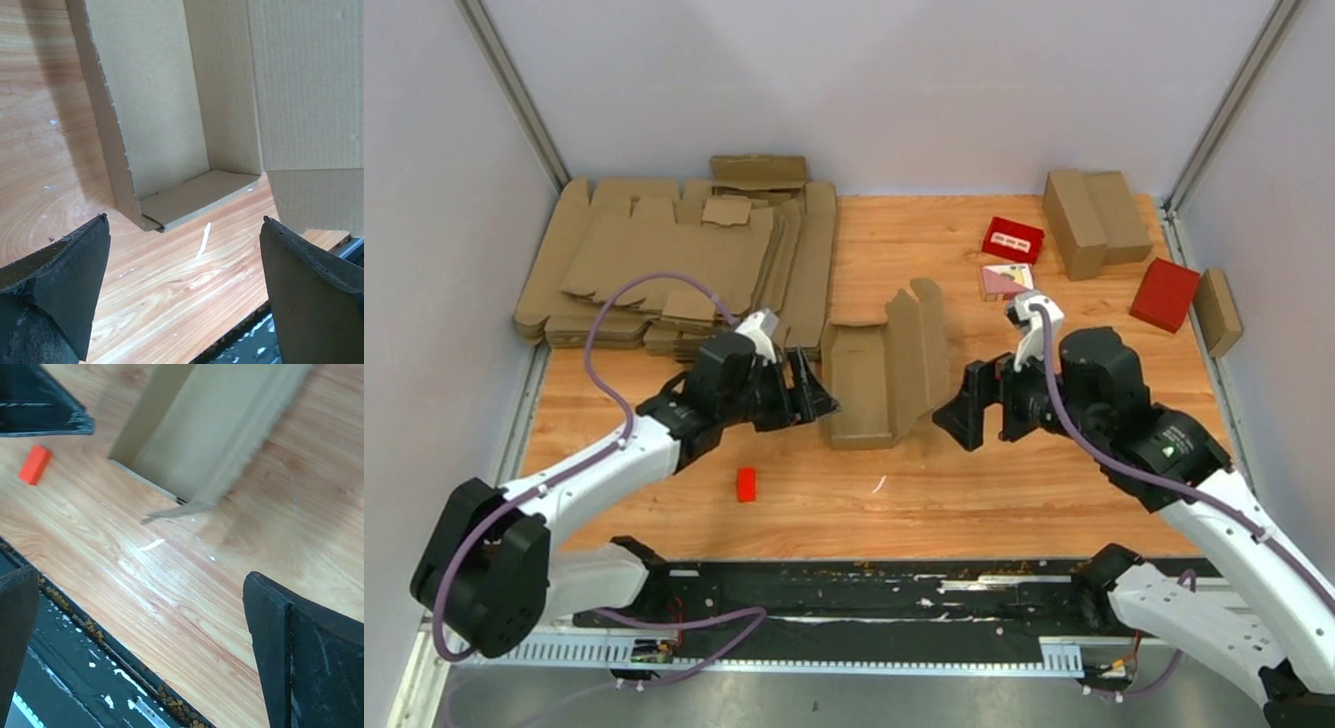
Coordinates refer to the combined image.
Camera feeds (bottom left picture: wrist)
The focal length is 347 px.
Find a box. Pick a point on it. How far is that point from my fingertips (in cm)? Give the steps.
Where the fingertips would meet: pixel (139, 574), depth ~ 14.9 cm
Box: pixel (194, 429), depth ~ 39.3 cm
Ahead = object depth - fingertip depth = 39.3 - 14.9 = 24.4 cm
Right of the fingertips ~ 5.3 cm
Down from the fingertips ~ -13.5 cm
Total distance = sqrt(ahead**2 + right**2 + down**2) = sqrt(24.4**2 + 5.3**2 + (-13.5)**2) = 28.4 cm
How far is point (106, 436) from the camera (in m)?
0.435
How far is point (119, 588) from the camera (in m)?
0.400
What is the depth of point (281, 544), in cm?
34.3
